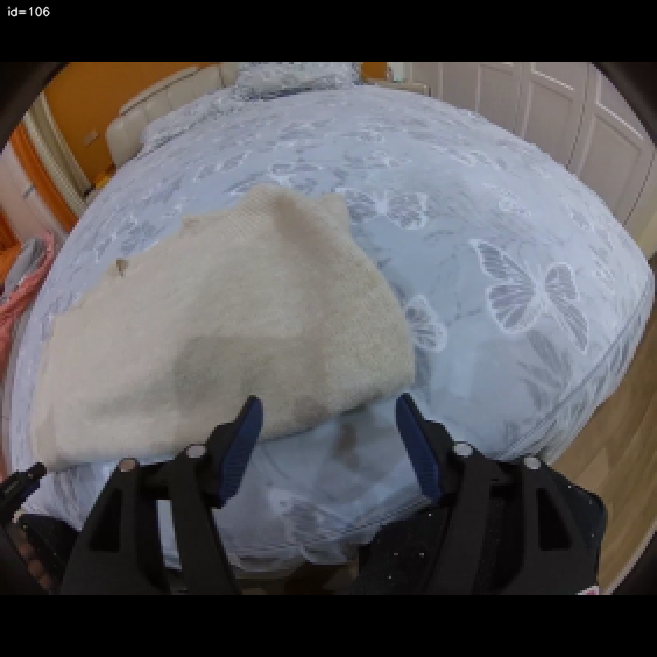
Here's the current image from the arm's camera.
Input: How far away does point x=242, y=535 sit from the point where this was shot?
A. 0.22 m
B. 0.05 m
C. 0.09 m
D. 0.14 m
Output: D
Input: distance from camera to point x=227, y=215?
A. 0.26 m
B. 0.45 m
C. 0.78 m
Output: A
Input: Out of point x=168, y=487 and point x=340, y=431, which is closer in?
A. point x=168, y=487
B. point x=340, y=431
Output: A
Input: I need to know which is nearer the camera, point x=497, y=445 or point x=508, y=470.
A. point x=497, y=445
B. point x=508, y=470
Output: B
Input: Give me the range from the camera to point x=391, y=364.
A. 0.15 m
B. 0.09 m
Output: A
